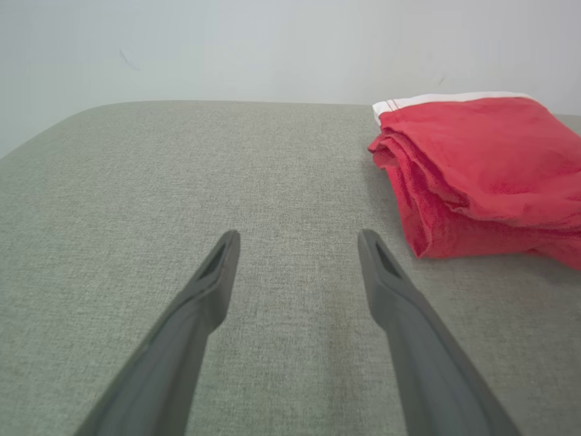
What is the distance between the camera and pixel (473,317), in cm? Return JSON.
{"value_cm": 15.2}

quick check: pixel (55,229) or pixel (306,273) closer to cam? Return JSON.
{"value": "pixel (306,273)"}

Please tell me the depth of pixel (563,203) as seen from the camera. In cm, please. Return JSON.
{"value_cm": 14.3}

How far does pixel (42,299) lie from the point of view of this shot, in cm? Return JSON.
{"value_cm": 16.4}

